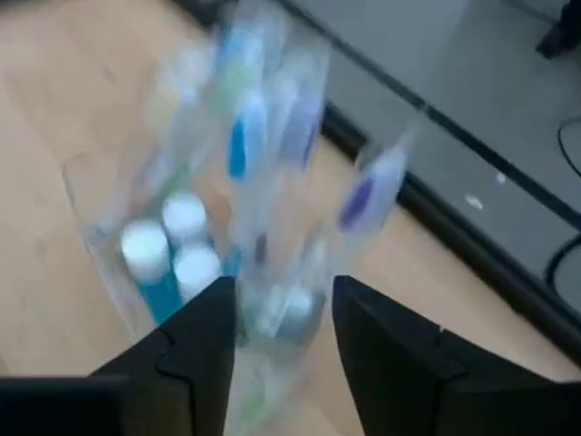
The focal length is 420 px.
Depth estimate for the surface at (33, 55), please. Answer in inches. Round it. Somewhere near 15 inches.
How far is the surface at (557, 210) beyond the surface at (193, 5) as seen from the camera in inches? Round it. 43 inches, approximately.
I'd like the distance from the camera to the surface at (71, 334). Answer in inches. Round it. I'd say 10 inches.
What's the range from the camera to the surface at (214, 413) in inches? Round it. Roughly 3 inches from the viewpoint.
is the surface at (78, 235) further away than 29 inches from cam No
